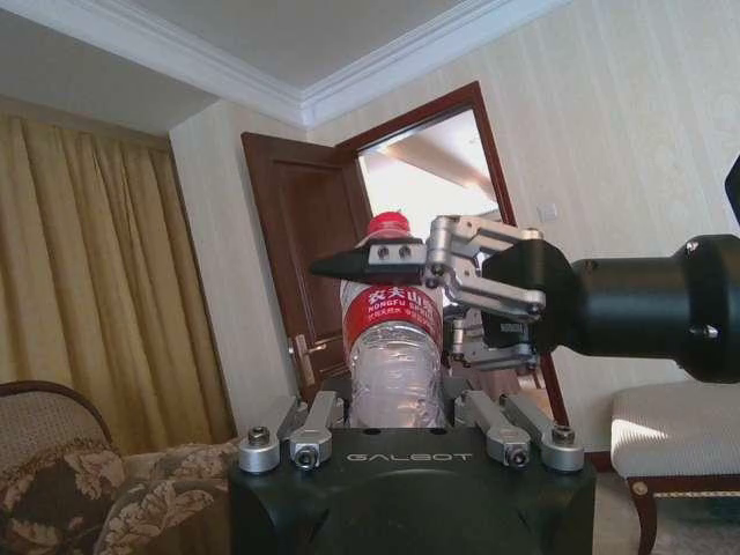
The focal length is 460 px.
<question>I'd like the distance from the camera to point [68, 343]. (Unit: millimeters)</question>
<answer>About 2112 millimeters.</answer>
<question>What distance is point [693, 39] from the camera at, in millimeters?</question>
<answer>It's roughly 1856 millimeters from the lens.</answer>
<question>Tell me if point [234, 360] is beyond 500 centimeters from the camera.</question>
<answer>no</answer>
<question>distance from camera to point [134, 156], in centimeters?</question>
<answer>Roughly 267.9 centimeters from the viewpoint.</answer>
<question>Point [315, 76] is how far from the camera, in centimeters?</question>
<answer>About 267.6 centimeters.</answer>
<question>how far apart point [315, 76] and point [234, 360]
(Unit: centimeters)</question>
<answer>I'd say 168.9 centimeters.</answer>
